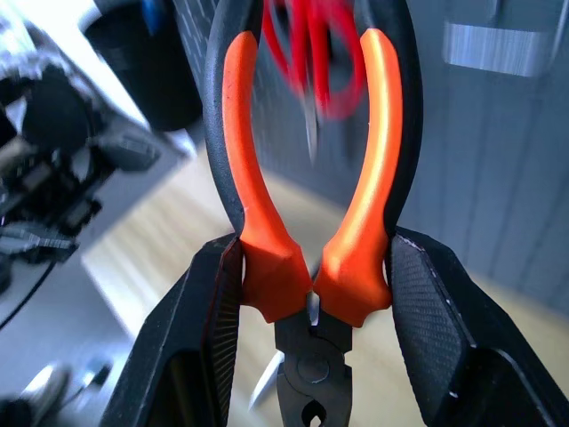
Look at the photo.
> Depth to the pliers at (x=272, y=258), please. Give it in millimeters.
87 millimeters or so.
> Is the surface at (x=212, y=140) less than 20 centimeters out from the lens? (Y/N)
Y.
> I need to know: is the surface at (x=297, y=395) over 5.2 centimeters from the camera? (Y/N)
Y.
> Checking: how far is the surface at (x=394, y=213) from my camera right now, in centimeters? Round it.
Roughly 9 centimeters from the viewpoint.
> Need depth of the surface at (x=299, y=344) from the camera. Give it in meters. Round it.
I'd say 0.09 meters.
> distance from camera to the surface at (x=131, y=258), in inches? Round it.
Depth: 20 inches.
